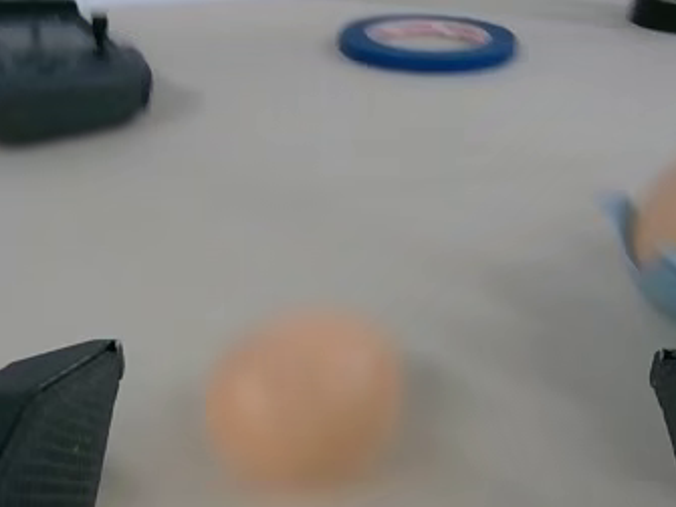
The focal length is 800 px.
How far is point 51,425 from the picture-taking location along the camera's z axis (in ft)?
0.25

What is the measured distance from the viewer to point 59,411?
0.261ft

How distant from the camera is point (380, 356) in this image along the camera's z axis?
186 mm

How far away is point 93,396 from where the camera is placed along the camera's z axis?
0.299ft

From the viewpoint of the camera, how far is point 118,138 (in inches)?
15.46

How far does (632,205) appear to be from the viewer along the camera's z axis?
0.826 ft
